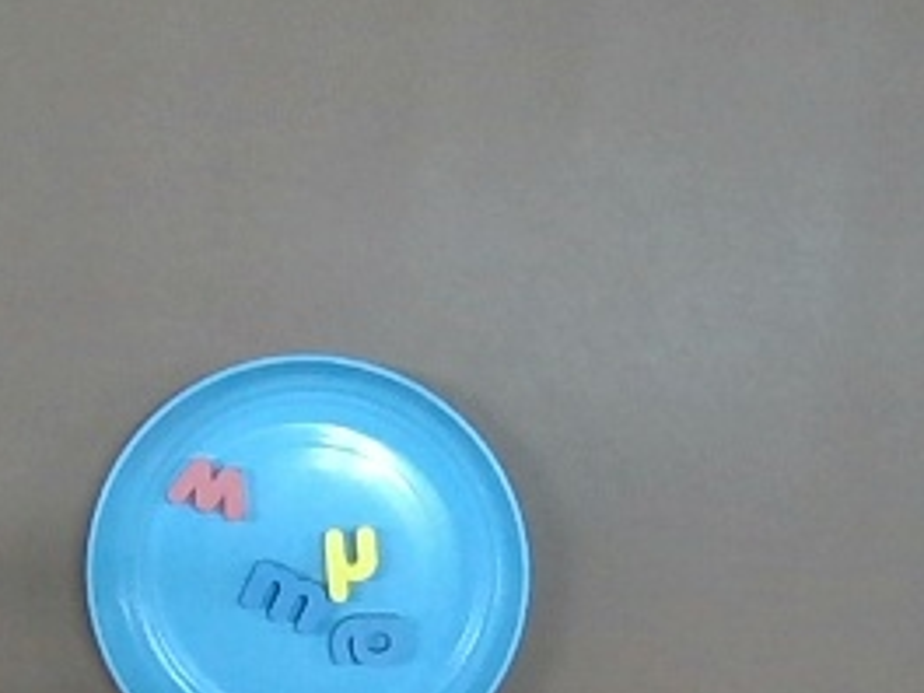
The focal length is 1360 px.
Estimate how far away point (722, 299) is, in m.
0.626
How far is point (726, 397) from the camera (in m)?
0.630
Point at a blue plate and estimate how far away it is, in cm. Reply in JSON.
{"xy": [309, 561], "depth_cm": 62.5}
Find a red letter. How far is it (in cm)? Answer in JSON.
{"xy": [208, 488], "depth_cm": 61.7}
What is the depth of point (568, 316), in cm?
62.5
